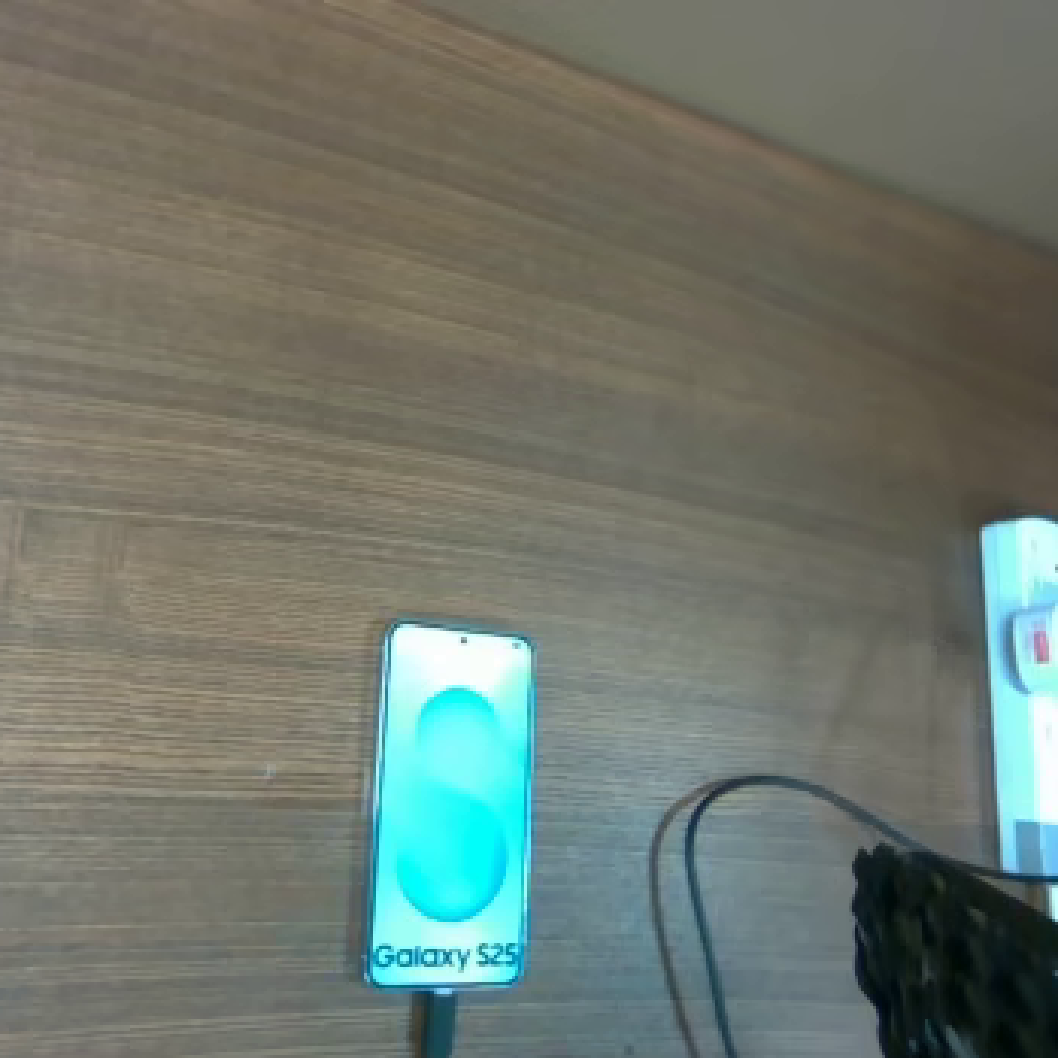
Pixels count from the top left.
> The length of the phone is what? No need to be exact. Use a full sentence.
Measured end to end, the phone is approximately 14 cm.
